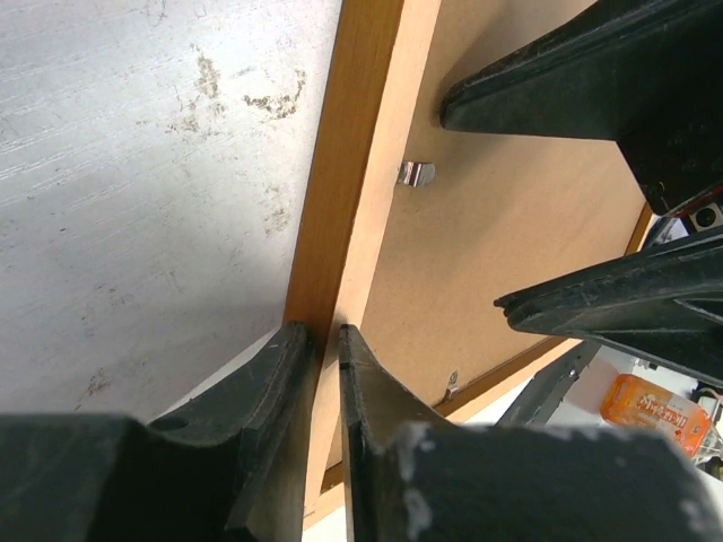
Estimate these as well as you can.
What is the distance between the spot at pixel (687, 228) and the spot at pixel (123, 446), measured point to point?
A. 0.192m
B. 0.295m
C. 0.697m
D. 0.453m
A. 0.192m

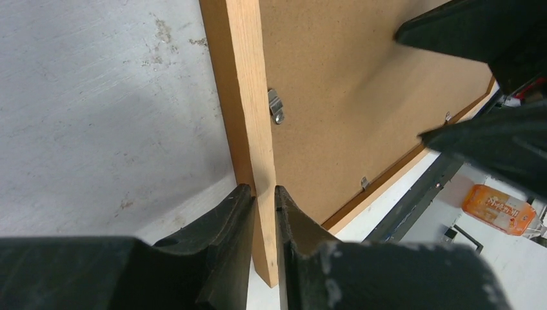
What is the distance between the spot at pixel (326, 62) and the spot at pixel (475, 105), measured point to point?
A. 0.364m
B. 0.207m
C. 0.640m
A. 0.364m

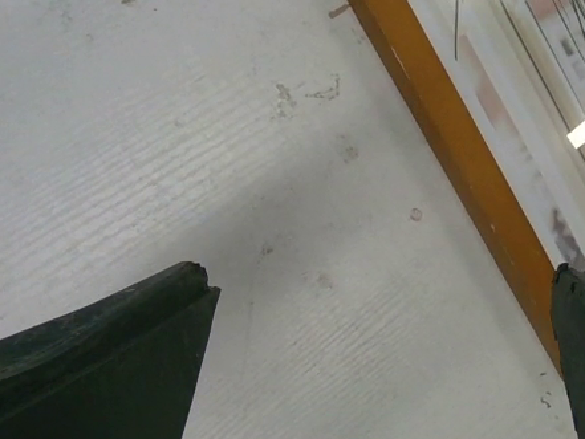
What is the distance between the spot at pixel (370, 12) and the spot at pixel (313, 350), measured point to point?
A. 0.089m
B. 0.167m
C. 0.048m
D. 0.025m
B. 0.167m

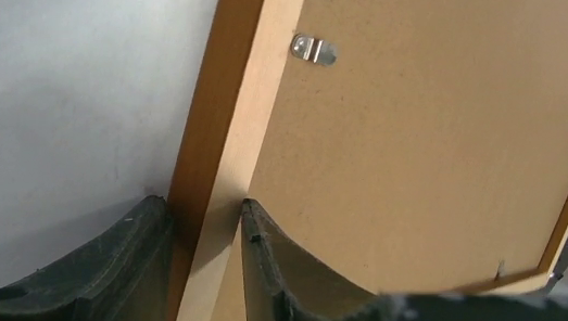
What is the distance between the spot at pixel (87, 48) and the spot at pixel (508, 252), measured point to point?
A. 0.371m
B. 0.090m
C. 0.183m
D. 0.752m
A. 0.371m

